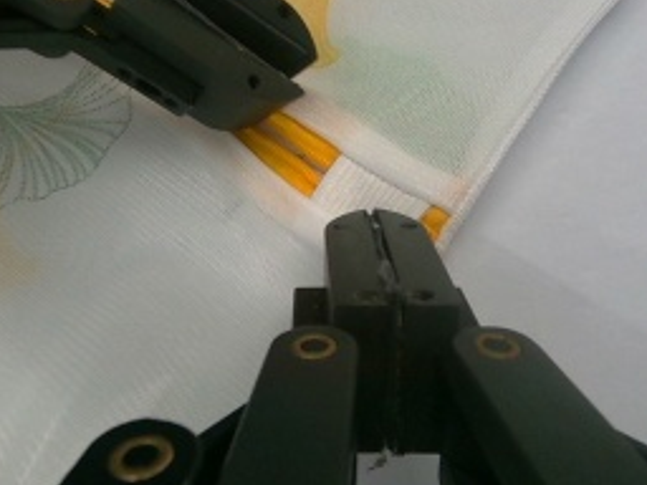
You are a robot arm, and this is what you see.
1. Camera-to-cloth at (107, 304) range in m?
0.117 meters
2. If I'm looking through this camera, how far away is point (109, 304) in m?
0.117 meters
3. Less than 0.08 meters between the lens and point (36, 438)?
no
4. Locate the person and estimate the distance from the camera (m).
I can't find the person in this picture.
